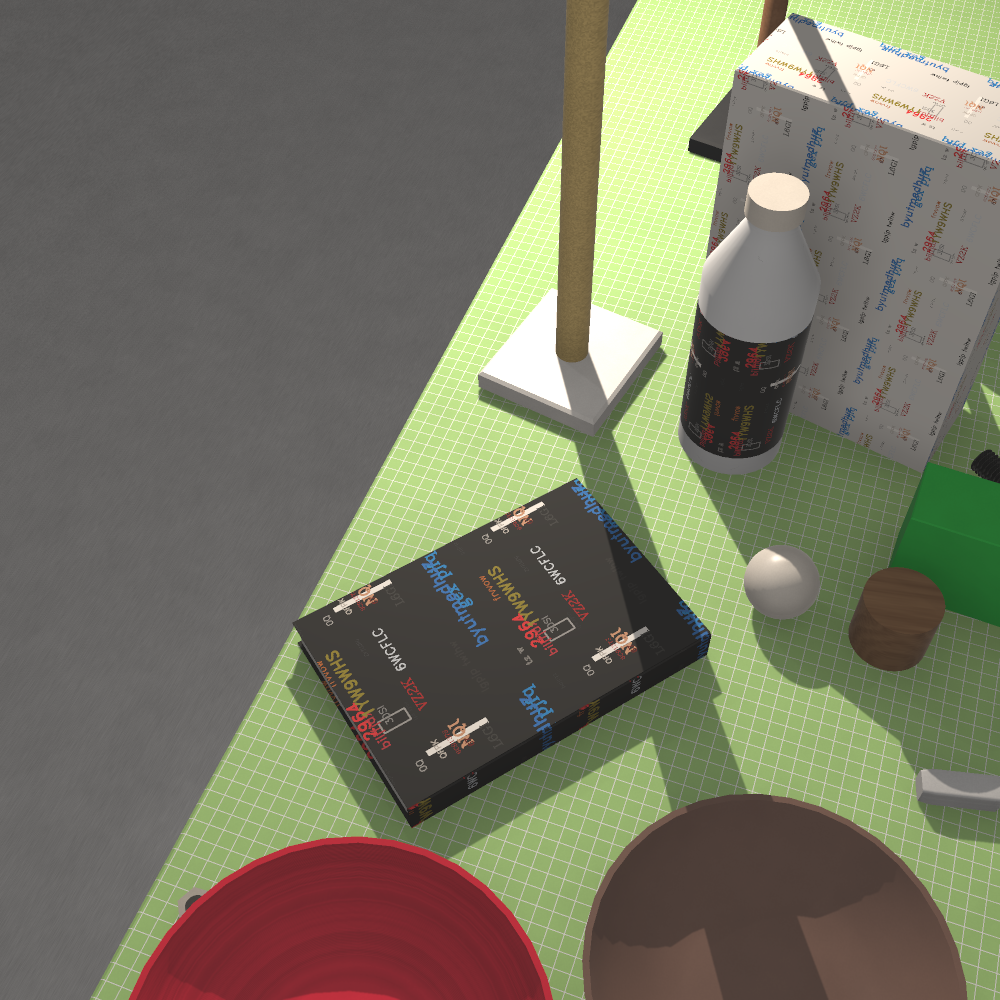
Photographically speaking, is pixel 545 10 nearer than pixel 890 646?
No

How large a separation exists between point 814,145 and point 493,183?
1.480 m

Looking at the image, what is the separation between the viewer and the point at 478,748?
1.970ft

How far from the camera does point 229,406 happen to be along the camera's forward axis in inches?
68.77

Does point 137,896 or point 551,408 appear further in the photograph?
point 137,896

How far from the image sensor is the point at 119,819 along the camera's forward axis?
1.366 m

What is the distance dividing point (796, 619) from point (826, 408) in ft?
0.471

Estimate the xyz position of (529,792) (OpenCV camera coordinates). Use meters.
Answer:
(0.015, 0.145, 0.608)

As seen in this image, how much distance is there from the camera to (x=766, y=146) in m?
0.639

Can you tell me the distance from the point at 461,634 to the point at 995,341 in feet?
1.354

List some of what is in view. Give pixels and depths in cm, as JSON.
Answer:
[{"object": "box", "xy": [877, 224], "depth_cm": 63.0}, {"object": "ball", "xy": [781, 582], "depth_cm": 64.0}]

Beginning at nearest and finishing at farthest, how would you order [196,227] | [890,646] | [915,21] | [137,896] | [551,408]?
1. [890,646]
2. [551,408]
3. [915,21]
4. [137,896]
5. [196,227]

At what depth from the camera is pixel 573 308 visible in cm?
73.3

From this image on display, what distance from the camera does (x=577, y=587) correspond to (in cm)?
65.8

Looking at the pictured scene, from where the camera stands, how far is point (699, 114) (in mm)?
953

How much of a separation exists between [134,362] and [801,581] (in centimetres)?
137.5

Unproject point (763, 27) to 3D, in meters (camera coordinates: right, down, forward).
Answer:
(0.184, -0.329, 0.858)

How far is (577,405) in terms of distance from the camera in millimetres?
747
